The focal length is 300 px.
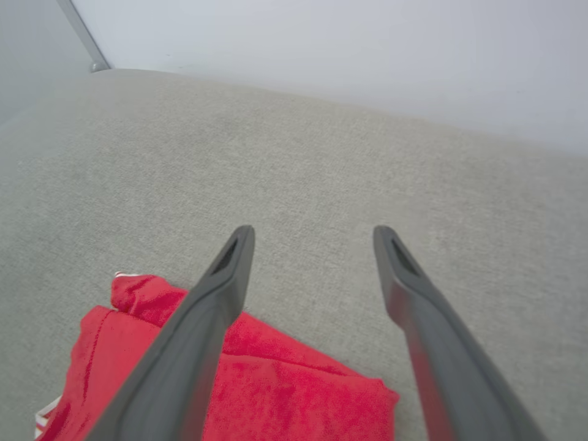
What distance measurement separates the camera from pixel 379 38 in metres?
0.479

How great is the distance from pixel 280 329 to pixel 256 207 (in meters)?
0.122

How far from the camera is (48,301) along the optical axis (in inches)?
10.57

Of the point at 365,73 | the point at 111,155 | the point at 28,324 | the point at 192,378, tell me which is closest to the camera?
the point at 192,378

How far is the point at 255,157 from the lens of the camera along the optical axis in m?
0.344

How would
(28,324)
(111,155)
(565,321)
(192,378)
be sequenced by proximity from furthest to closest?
(111,155) > (28,324) > (565,321) > (192,378)

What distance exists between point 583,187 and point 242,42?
617mm

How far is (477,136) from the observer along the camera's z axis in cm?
35.2

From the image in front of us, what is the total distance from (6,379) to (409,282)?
0.325m

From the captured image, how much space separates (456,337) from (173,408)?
0.062 metres

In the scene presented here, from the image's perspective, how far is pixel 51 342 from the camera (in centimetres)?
24.8

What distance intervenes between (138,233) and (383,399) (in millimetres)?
254

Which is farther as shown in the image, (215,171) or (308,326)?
(215,171)

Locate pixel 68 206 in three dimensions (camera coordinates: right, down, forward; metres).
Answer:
(-0.243, -0.016, 0.329)

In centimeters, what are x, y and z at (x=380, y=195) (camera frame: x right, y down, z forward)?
(8.5, -2.5, 29.3)

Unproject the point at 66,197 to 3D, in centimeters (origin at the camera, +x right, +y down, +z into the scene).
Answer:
(-25.1, -2.6, 33.8)

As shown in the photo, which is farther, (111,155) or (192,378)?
(111,155)

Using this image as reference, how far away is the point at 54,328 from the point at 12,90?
31.30 inches

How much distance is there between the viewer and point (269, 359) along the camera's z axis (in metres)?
0.197

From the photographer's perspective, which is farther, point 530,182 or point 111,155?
point 111,155

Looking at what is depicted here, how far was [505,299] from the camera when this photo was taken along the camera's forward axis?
21.8 centimetres

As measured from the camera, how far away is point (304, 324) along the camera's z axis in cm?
22.5

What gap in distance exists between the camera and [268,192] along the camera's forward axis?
30.8cm
